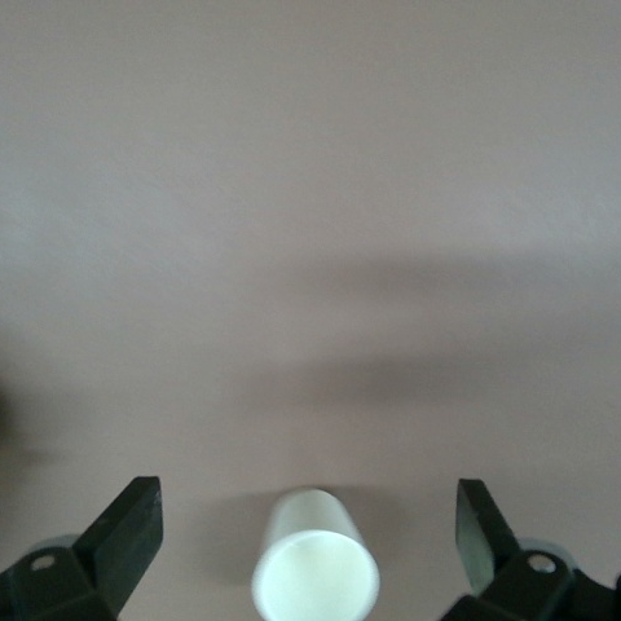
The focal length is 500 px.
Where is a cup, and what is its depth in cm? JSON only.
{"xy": [317, 575], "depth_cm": 32.1}
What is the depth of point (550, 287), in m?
0.408
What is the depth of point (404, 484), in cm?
41.2
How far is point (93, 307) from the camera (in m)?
0.364
